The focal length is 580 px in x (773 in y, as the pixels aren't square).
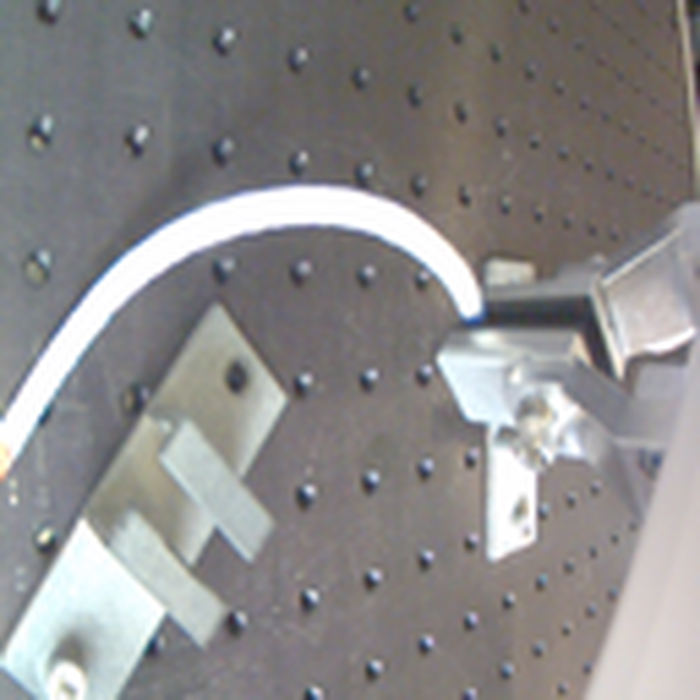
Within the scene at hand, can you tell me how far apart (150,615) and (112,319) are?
56mm

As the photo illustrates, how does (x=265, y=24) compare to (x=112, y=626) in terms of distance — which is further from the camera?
(x=265, y=24)

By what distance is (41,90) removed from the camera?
12.1cm

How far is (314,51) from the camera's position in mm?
169

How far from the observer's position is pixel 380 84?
0.185m

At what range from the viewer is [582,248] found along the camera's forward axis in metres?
0.262

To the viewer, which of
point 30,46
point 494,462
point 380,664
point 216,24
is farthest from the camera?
point 494,462

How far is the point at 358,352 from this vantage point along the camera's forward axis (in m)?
0.179

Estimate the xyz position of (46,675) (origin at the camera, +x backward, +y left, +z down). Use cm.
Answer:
(-11.8, 7.0, 5.6)

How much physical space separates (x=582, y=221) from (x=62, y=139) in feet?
0.748

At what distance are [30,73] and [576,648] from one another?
0.288m

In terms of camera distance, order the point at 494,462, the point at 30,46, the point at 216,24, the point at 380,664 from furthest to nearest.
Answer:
1. the point at 494,462
2. the point at 380,664
3. the point at 216,24
4. the point at 30,46

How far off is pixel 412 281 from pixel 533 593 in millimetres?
122

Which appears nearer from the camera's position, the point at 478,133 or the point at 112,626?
the point at 112,626

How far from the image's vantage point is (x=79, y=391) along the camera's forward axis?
12.8 cm

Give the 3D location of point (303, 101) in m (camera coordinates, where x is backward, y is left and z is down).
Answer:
(-0.166, 0.013, -0.056)

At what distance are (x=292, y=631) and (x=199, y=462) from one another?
65 millimetres

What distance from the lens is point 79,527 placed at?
0.124 m

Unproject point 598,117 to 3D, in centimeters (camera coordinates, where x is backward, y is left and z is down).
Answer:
(-27.7, -13.2, -9.3)

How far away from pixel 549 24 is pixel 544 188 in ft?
0.213

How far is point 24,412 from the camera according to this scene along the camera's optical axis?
0.113 meters

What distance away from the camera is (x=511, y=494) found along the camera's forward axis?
0.219 meters

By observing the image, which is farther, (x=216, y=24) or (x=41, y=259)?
(x=216, y=24)
